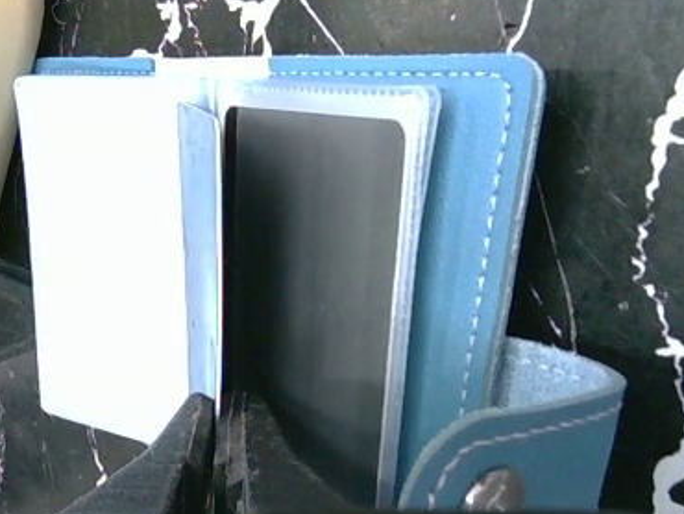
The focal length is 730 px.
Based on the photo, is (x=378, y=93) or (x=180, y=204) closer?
(x=378, y=93)

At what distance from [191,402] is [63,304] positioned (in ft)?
0.272

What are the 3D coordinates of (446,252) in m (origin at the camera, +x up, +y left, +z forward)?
(0.001, -0.016, 0.118)

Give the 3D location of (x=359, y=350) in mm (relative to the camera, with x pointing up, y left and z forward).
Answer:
(-17, -3, 130)

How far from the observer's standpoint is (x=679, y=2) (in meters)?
0.104

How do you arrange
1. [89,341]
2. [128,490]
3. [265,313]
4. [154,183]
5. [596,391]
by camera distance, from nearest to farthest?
[128,490] → [596,391] → [265,313] → [154,183] → [89,341]

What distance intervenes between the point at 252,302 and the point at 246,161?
1.11 inches

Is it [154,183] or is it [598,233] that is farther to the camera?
[154,183]

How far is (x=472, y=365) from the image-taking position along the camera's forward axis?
11.8 cm

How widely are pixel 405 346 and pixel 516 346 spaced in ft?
0.058

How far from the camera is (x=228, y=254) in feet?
0.494

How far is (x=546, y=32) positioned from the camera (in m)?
0.116

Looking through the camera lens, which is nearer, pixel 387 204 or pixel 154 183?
pixel 387 204

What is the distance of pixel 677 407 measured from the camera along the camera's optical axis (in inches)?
4.36

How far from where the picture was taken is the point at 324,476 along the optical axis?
138mm

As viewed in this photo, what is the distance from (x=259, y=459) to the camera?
0.330 ft

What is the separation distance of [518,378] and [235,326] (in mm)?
61

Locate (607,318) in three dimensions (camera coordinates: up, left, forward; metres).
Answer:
(-0.010, -0.040, 0.116)

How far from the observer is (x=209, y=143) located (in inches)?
5.95

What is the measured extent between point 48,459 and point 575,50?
218mm

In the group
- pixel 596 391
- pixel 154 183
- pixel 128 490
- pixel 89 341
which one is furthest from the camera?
pixel 89 341

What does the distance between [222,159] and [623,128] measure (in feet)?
0.246

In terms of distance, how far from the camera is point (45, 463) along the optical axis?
250mm
